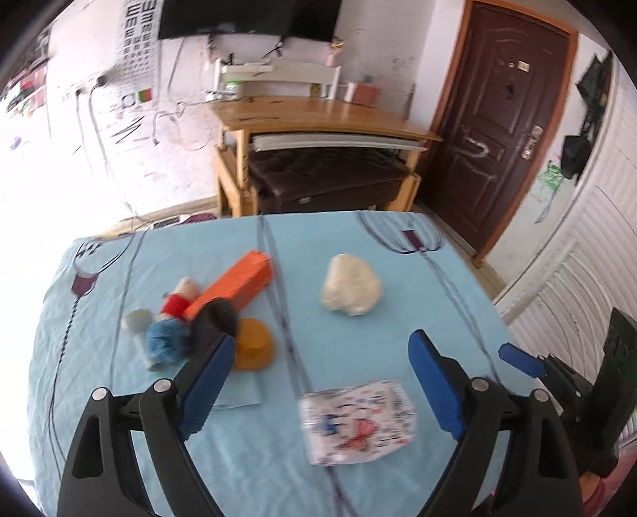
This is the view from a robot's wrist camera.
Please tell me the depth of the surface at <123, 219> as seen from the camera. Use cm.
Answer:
approximately 116 cm
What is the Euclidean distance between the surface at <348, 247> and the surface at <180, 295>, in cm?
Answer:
approximately 20 cm
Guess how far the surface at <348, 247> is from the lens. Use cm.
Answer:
approximately 29 cm
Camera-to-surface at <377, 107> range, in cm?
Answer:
approximately 138 cm
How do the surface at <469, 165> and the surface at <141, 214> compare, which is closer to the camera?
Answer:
the surface at <141, 214>
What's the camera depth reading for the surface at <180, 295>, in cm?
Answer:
approximately 19 cm
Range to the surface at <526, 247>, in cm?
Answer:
approximately 119 cm
